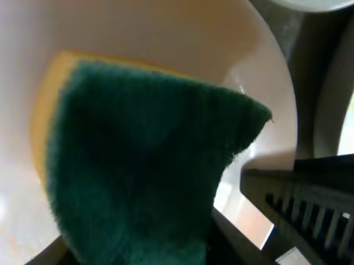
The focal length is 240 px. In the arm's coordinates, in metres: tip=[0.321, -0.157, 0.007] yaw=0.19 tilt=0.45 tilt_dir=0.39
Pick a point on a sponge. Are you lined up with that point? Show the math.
Sponge: pixel (136, 162)
Going straight down, the gripper lands at: (150, 217)
Offset right in the picture ≈ -0.013 m
Offset up in the picture ≈ 0.037 m
Picture right, in the arm's axes = (cos(yaw), sin(yaw)) = (cos(0.19), sin(0.19)) = (0.982, 0.189)
Picture up, in the arm's axes = (-sin(yaw), cos(yaw)) = (-0.189, 0.982)
Move = offset right × picture right + offset up × picture up = -0.013 × (0.982, 0.189) + 0.037 × (-0.189, 0.982) = (-0.020, 0.034) m
Goal = tip + move = (0.321, -0.157) + (-0.020, 0.034) = (0.301, -0.123) m
Distance to move = √((-0.020)² + 0.034²) = 0.039 m
Lined up (within 0.02 m)? 0.039 ≥ 0.02, so no
